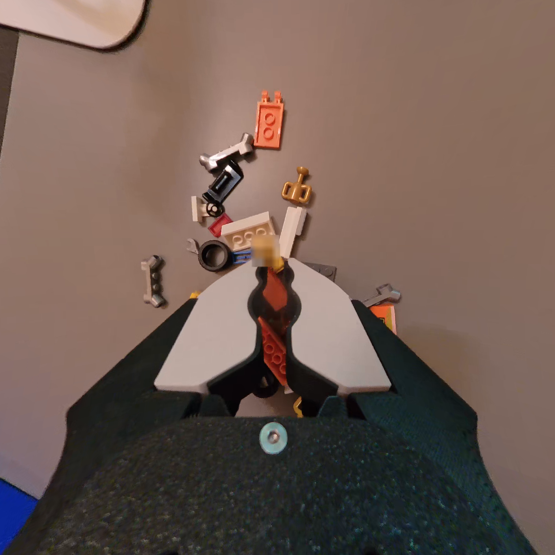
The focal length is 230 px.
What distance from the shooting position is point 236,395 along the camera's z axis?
7.1 cm

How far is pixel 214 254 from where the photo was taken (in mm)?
160

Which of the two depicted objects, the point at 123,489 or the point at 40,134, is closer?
the point at 123,489

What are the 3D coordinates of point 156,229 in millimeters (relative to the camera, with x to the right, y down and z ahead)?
(-85, -34, 164)

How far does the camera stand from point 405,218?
0.465 feet

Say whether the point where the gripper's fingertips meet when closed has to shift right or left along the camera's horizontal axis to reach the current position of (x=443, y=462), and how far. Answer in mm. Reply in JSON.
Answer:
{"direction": "right", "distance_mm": 36}

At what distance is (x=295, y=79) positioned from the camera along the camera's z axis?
141mm

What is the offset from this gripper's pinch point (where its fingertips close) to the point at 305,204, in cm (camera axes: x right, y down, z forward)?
(1.9, -3.7, 0.5)

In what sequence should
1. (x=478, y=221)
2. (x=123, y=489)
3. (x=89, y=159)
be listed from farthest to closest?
(x=89, y=159) > (x=478, y=221) > (x=123, y=489)

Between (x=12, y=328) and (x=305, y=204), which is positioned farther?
(x=12, y=328)

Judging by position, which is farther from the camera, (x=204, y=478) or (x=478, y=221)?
(x=478, y=221)

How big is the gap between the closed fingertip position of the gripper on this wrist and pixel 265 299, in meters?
0.027

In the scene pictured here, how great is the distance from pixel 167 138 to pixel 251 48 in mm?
75

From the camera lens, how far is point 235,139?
0.492 ft

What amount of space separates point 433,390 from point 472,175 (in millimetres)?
134

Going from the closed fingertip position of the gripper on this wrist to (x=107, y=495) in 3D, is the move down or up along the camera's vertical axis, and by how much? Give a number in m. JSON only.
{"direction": "down", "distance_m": 0.047}

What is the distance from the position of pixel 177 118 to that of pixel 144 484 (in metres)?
0.185

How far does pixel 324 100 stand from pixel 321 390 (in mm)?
158

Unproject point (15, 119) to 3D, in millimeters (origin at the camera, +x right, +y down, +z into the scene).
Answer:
(-190, -115, 169)

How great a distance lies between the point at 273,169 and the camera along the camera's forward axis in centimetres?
14.9

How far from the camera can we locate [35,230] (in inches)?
6.97

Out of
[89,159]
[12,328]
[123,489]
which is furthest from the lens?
[12,328]

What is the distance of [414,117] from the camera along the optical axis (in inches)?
5.30

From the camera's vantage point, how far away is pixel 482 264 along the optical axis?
139 millimetres

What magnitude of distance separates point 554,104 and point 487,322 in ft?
0.403

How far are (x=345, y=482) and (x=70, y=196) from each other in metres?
0.229

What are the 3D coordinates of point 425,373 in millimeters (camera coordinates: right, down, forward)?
(43, 28, 67)
